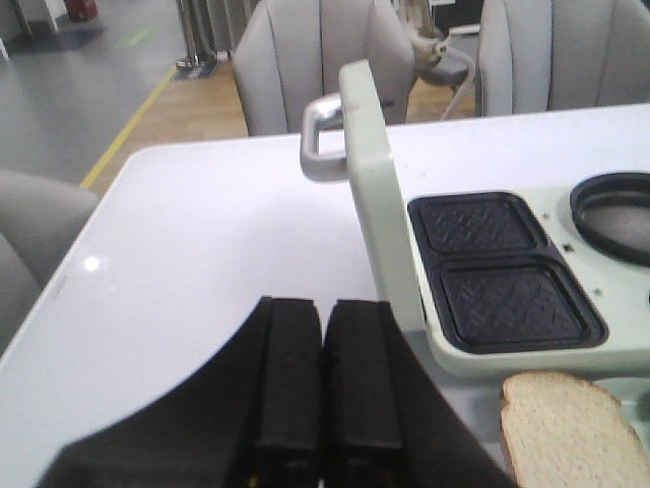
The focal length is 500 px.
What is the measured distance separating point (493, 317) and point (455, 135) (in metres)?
0.50

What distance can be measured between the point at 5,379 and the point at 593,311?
22.37 inches

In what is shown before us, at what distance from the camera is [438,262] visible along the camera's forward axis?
0.52m

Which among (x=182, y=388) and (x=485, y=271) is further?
(x=485, y=271)

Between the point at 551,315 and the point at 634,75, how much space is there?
1.09 meters

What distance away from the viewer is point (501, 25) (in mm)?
1260

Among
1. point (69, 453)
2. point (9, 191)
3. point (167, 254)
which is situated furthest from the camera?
point (9, 191)

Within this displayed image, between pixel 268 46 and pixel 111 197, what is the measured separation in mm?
764

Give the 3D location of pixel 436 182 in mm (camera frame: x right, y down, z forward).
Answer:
(167, -59, 753)

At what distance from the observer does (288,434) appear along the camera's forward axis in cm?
7.5

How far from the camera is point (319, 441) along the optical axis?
0.245ft

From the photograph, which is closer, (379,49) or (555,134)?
(555,134)

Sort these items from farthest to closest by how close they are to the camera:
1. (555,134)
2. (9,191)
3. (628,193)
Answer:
1. (555,134)
2. (9,191)
3. (628,193)

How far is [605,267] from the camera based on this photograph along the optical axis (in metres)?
0.49

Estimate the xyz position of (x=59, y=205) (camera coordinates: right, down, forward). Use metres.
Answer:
(-0.395, -0.023, 0.744)

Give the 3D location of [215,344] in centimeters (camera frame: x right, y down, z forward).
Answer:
(-11.6, 12.9, 52.6)

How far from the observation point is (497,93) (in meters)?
1.28

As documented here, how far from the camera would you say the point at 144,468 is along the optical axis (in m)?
0.06

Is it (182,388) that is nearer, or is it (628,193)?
(182,388)

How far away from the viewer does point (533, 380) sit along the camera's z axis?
16.16 inches

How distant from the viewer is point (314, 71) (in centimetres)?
145.2

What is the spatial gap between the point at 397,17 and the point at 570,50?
46.1cm

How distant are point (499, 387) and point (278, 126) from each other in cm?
115.3
